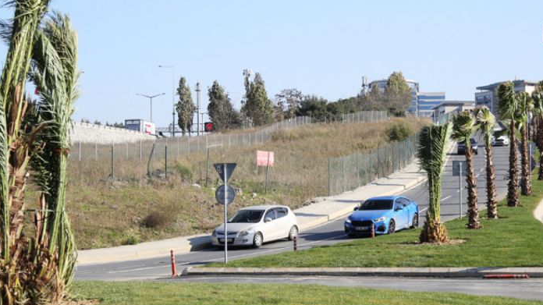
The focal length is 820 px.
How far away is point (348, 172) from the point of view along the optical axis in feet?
183

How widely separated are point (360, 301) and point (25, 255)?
198 inches

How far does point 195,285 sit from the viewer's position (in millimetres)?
15082

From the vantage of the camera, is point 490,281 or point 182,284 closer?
point 182,284

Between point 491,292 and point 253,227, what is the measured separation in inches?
622

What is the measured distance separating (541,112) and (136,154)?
1071 inches

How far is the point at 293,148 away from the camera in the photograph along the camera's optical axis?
72115mm

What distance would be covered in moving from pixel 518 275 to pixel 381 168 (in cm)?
4413

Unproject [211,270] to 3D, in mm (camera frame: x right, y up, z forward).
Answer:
(-1750, -3478, 24276)

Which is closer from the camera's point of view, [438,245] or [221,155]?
[438,245]

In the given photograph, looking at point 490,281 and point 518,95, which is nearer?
point 490,281

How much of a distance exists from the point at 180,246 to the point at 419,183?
30.3 meters

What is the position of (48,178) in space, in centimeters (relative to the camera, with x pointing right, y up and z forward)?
(-314, -37, 1183)

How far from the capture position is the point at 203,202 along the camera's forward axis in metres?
42.1

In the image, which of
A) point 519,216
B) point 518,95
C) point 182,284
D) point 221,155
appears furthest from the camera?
point 221,155

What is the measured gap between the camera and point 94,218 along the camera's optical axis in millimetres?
35940

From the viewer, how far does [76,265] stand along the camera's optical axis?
28.4 meters

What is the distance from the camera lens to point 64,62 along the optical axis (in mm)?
11999

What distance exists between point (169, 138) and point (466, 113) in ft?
153

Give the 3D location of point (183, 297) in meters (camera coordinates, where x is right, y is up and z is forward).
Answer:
(-1.32, -2.20, 12.48)

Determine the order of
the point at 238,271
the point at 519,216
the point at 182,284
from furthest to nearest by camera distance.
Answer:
the point at 519,216, the point at 238,271, the point at 182,284

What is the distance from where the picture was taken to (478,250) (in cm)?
2438

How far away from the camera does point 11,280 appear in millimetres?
10703
